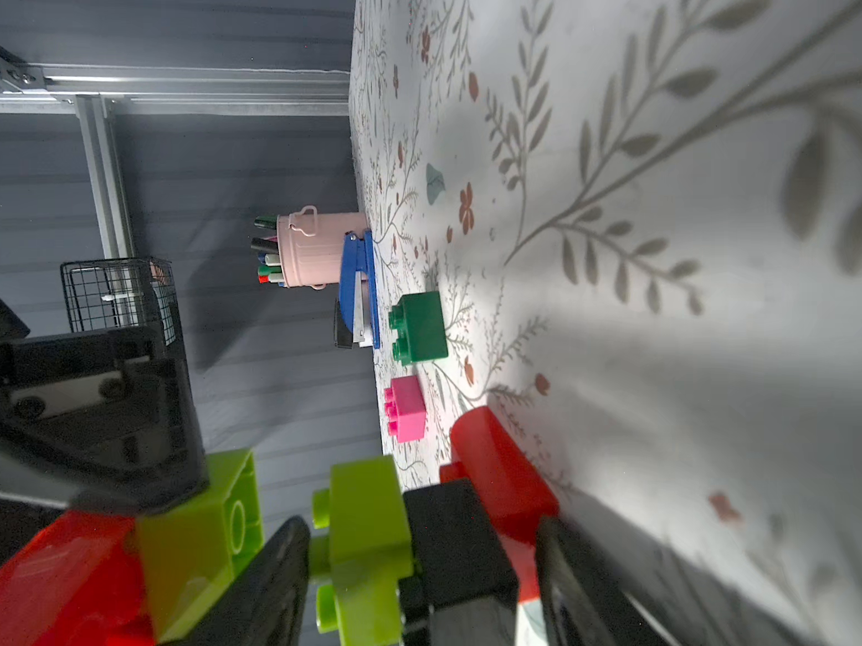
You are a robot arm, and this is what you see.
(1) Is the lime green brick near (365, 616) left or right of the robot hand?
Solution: Left, that's it.
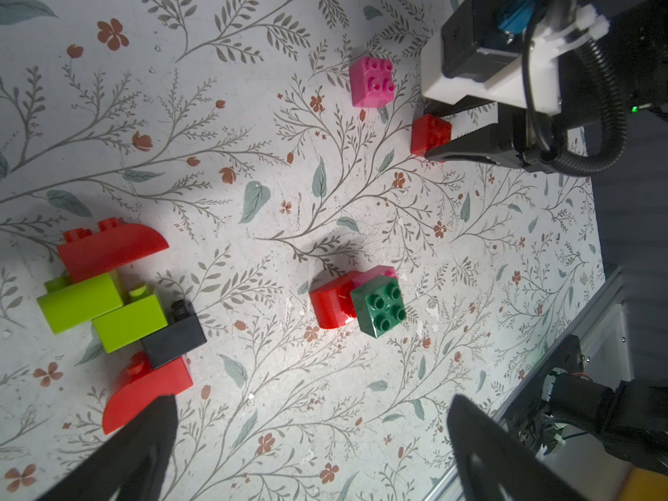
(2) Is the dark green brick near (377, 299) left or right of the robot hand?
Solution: Right, that's it.
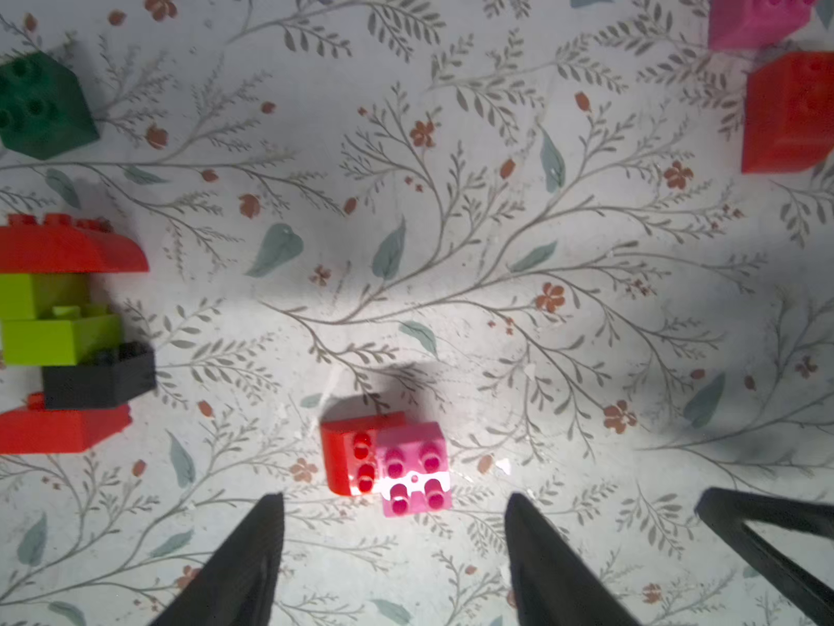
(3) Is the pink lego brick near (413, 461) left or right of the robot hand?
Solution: Right, that's it.
